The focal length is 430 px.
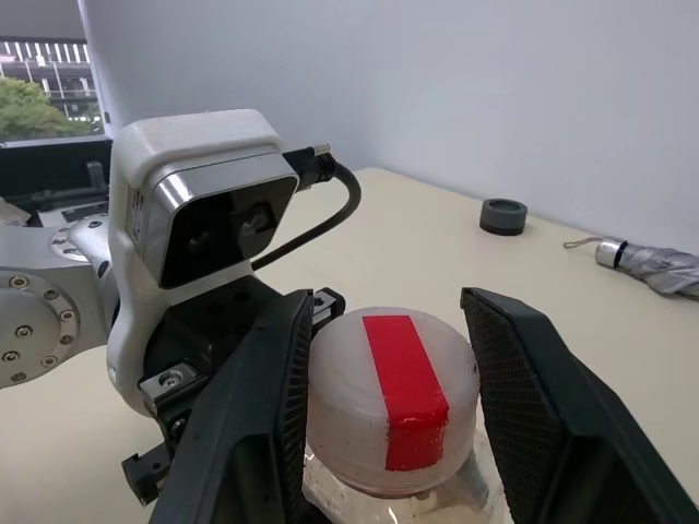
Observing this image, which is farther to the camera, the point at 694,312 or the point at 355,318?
the point at 694,312

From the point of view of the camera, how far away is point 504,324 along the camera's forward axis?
0.08 meters

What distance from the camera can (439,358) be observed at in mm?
92

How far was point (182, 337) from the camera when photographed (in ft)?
0.50

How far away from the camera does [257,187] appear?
12.6 cm

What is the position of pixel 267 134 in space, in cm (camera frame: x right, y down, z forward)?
(-2.4, -3.9, 13.4)

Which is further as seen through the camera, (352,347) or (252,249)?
(252,249)

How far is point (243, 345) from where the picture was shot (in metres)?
0.08

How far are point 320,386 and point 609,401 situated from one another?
52 mm

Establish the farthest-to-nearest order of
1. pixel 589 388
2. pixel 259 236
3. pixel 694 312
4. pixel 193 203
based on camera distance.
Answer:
pixel 694 312 > pixel 259 236 > pixel 193 203 > pixel 589 388

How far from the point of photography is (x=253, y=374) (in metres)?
0.07

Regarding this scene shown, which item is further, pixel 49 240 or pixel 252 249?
pixel 49 240

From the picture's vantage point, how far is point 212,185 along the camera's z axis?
4.56 inches

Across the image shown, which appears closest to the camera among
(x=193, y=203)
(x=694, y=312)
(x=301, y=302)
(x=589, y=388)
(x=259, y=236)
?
(x=589, y=388)

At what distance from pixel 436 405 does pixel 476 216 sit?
25.31 inches

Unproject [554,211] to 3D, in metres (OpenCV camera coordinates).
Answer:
(0.331, -0.079, 0.672)

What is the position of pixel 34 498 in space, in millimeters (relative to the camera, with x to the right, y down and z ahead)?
(-181, 139, 250)

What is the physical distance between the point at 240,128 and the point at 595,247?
60.1cm

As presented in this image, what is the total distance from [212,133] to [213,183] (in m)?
0.02

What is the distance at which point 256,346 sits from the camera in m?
0.07

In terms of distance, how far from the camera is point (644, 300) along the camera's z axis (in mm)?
469

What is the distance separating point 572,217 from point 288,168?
0.64 m

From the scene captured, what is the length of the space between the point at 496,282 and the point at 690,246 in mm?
284
